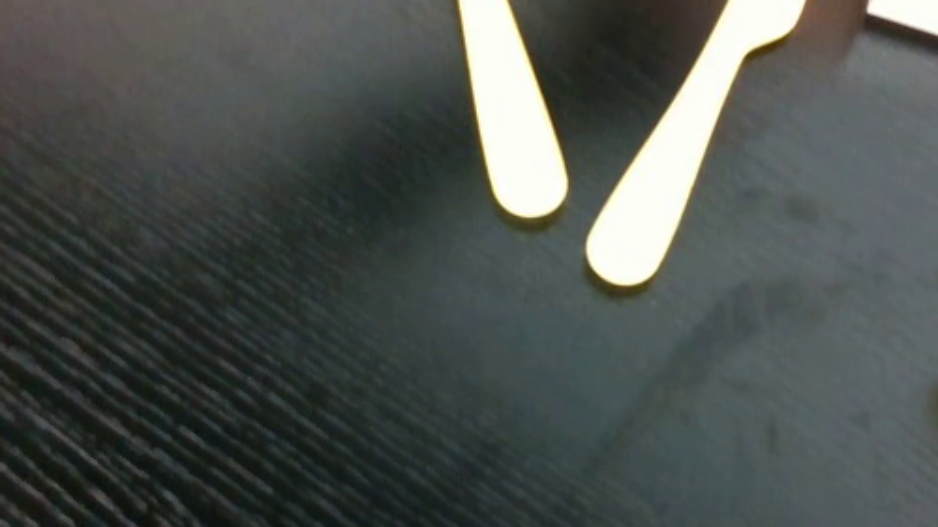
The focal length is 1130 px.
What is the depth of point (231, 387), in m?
0.316
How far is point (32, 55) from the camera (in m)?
0.343
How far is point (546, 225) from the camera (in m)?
0.343
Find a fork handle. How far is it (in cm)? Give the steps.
Pixel: (522, 154)
Opposite edges: (472, 88), (534, 73)
Size in pixels = √((534 − 472)² + (88 − 73)²) = 64 px
Actual size ≈ 2.0 cm
Depth = focal length × actual size / size in pixels = 1130 × 2.0 / 64 = 35.3 cm
